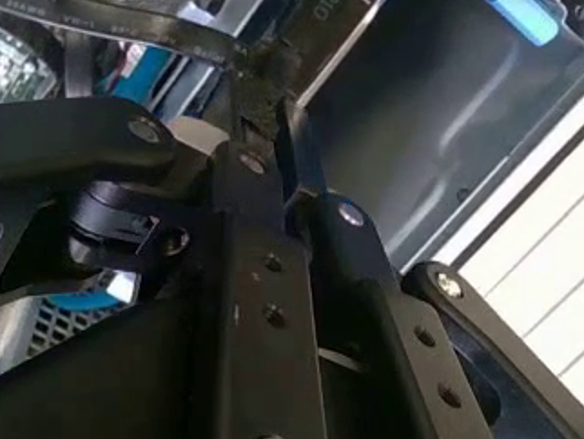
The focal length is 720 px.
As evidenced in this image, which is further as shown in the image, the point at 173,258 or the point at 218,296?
the point at 173,258

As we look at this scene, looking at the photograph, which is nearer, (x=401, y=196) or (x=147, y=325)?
(x=147, y=325)

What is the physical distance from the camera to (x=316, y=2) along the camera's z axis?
0.488 ft

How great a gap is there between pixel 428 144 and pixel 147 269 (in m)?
0.123

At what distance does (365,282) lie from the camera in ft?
0.342

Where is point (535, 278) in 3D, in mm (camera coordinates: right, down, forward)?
(131, 31, 404)

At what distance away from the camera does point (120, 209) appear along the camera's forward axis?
0.336ft

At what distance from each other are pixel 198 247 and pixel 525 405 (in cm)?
5.0

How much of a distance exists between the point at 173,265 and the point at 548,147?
0.099 metres

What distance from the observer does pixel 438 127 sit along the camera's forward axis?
0.695ft

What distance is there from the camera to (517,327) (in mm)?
419

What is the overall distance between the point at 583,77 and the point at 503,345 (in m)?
0.082

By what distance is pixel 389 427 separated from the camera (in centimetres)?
8.4

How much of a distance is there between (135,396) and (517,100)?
0.143m

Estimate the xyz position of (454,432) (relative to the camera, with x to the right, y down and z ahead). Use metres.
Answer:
(0.017, 0.023, 0.080)

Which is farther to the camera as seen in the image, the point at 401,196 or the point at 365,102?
the point at 365,102

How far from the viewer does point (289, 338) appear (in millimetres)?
83

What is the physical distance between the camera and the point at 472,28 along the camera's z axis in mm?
221

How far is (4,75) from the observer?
284 mm

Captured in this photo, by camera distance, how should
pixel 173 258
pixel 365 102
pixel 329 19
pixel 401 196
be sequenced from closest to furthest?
pixel 173 258
pixel 329 19
pixel 401 196
pixel 365 102

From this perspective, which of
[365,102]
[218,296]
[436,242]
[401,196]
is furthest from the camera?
[365,102]

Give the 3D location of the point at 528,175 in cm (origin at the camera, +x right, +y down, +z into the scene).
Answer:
(5.4, -1.1, 17.0)
